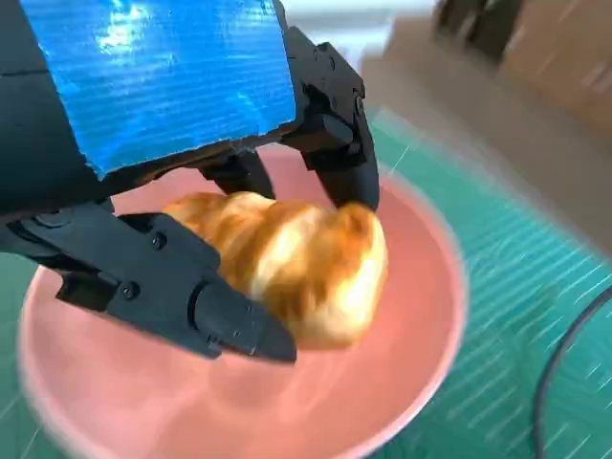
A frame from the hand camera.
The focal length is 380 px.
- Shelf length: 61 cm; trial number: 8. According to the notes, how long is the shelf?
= 61 cm
- From the camera, how far is the roll at pixel column 297, row 257? Give it in centimetres. Number only.
= 13.3
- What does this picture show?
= A black robotic gripper with blue tape on it is around a golden-brown, croissant-like pastry over a pink dish on a green mat with grid lines.
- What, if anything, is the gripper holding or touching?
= It is gripping a golden-brown pastry that looks like a croissant.
- From where this photo was taken, how far away is the surface at column 450, row 347? Give it in centimetres. Number only.
= 14.8
